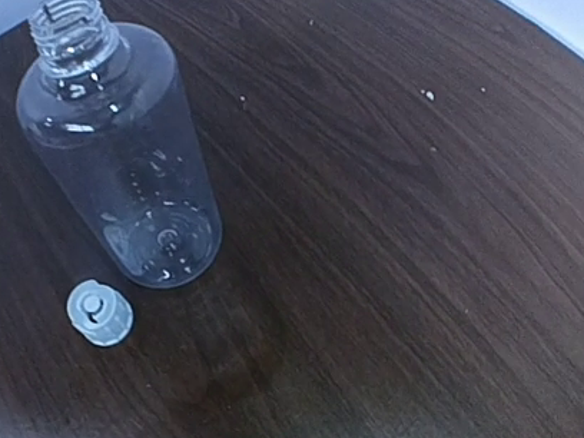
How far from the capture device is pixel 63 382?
245 millimetres

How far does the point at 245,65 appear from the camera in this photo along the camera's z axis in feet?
1.233

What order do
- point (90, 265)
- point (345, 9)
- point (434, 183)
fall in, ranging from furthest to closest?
point (345, 9) → point (434, 183) → point (90, 265)

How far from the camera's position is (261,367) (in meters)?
0.251

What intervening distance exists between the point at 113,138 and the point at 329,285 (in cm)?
15.3

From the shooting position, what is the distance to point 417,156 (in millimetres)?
324

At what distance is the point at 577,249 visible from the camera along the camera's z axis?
0.284m

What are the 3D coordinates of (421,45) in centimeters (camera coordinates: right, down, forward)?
(11.1, -14.9, 38.8)

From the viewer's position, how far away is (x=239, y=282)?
10.94 inches

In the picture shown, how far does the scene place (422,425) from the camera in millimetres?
232

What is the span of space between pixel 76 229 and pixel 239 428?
16.8 cm

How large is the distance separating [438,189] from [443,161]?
0.025 meters

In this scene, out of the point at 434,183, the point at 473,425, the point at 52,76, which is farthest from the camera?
the point at 434,183

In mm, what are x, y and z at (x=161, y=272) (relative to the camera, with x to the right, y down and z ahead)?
(-72, 29, 260)

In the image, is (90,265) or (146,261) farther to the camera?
(90,265)

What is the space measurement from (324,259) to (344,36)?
0.695 ft

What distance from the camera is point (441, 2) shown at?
1.398 ft

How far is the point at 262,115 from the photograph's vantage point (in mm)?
346

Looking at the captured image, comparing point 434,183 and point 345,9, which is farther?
point 345,9

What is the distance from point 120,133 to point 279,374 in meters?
0.150

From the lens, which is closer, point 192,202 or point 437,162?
point 192,202

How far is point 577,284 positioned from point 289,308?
183 mm

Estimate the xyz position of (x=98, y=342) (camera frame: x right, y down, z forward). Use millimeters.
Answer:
(-110, 70, 255)
